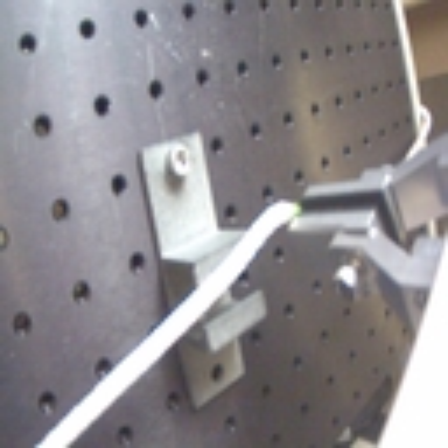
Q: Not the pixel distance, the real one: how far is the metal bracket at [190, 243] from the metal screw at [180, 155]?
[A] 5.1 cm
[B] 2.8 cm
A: B
